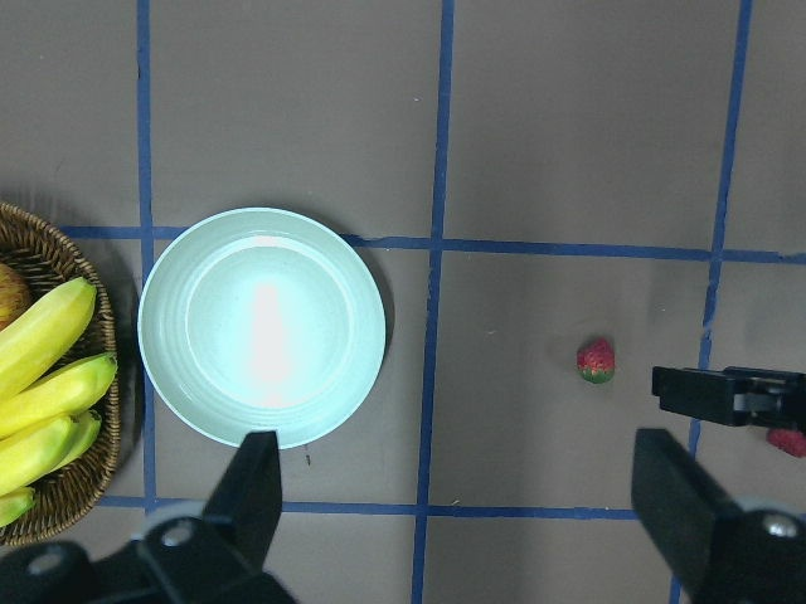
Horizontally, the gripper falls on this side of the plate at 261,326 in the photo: right
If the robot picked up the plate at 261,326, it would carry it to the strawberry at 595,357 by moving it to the right in the frame.
